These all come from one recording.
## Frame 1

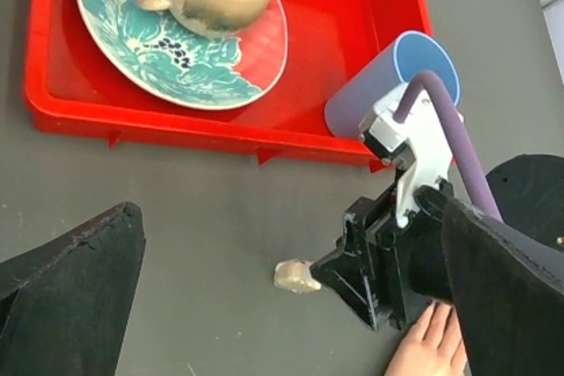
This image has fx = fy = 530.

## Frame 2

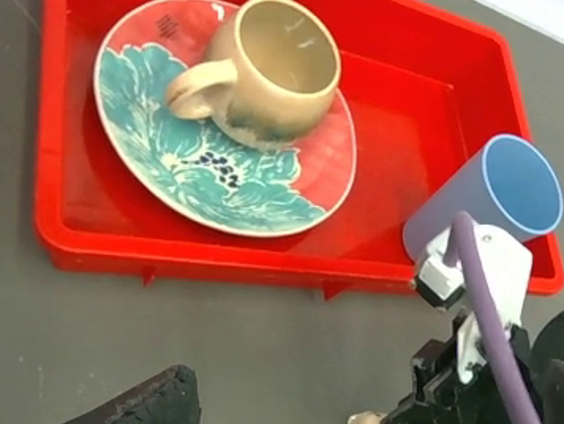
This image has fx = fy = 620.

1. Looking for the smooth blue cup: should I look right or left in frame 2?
right
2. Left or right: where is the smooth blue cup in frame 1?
right
